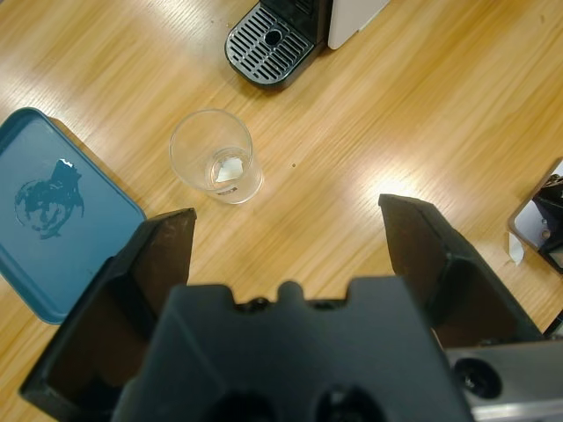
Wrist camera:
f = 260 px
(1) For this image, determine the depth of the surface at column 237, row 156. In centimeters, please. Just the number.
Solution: 30.0
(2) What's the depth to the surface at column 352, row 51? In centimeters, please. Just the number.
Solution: 30.1
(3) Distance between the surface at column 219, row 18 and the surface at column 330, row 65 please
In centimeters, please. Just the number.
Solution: 14.6
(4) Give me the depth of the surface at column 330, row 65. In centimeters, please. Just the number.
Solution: 30.1
